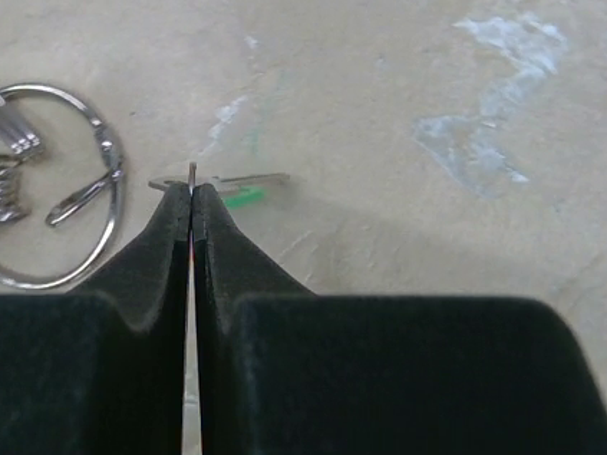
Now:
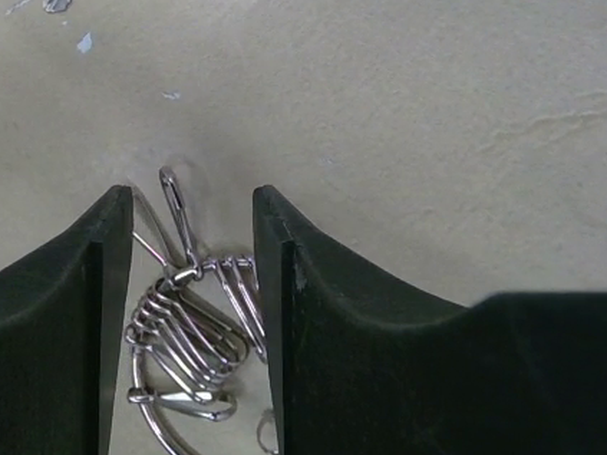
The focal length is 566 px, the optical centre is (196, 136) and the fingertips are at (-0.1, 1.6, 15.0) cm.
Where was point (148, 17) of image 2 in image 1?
out of view
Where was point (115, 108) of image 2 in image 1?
out of view
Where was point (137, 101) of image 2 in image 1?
out of view
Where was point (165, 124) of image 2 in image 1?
out of view
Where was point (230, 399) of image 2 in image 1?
[20, 207]
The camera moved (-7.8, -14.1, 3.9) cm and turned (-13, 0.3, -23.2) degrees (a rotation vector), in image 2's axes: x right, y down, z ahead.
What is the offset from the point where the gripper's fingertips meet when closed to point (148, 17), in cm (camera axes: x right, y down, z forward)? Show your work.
Same point in image 1: out of view, so can't triangulate
Estimated depth ≈ 19.1 cm
Right of the camera = (x - centre x) * depth / focal length = (148 - 196) * 19.1 / 566 = -1.6 cm
Down from the camera = (y - centre y) * depth / focal length = (17 - 136) * 19.1 / 566 = -4.0 cm
Offset = (right, down, depth) - fingertips = (-1.6, -4.0, 19.1) - (-0.1, 1.6, 15.0) = (-1.5, -5.6, 4.1) cm
Between the fingers? no
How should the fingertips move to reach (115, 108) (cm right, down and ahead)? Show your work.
Same point in image 1: out of view, so can't triangulate
Estimated depth ≈ 19.7 cm
Right of the camera = (x - centre x) * depth / focal length = (115 - 196) * 19.7 / 566 = -2.8 cm
Down from the camera = (y - centre y) * depth / focal length = (108 - 136) * 19.7 / 566 = -1.0 cm
Offset = (right, down, depth) - fingertips = (-2.8, -1.0, 19.7) - (-0.1, 1.6, 15.0) = (-2.7, -2.6, 4.7) cm
Between the fingers? no
